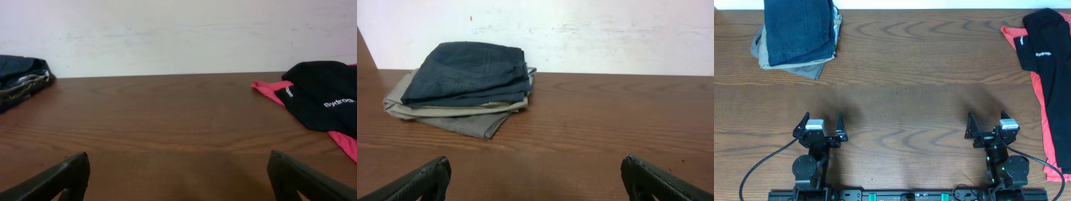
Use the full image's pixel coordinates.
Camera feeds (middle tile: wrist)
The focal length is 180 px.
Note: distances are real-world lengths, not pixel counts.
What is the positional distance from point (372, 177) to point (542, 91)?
369mm

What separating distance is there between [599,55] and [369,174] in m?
0.591

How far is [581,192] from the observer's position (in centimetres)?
25.4

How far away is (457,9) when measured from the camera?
498 mm

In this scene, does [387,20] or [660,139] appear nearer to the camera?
[660,139]

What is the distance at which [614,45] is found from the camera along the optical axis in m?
0.548

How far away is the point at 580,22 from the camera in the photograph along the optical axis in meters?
0.514

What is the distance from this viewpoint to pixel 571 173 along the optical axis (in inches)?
11.02

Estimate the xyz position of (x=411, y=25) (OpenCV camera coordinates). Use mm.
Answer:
(-370, -223, 526)

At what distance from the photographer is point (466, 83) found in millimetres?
377

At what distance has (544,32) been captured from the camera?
528 millimetres

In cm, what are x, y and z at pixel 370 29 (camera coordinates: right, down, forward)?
(-49.8, -21.4, 53.6)

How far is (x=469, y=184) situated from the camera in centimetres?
26.1

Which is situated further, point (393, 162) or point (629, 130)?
point (629, 130)

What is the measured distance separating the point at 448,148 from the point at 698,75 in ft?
2.530

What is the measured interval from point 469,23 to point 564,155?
1.474 feet

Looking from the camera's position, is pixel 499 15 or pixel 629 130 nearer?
pixel 629 130
